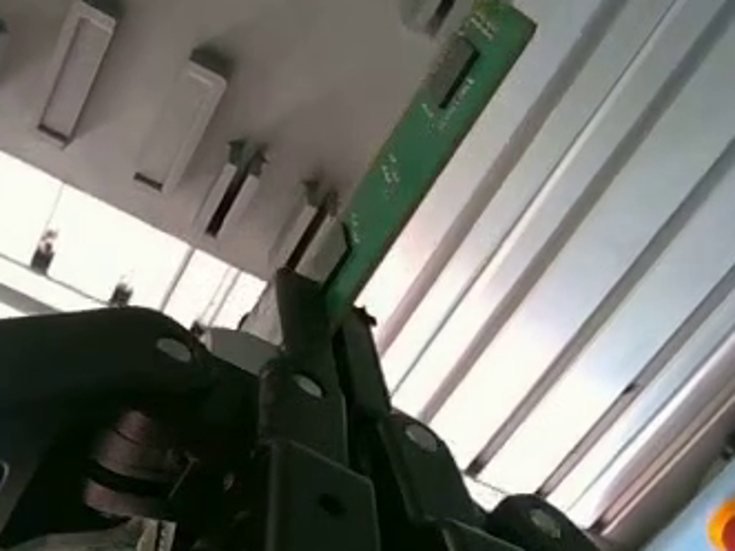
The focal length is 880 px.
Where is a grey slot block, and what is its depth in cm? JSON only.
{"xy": [89, 32], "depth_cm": 33.5}
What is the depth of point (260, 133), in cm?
36.1
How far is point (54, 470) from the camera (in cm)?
11.0
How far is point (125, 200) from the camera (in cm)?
37.8
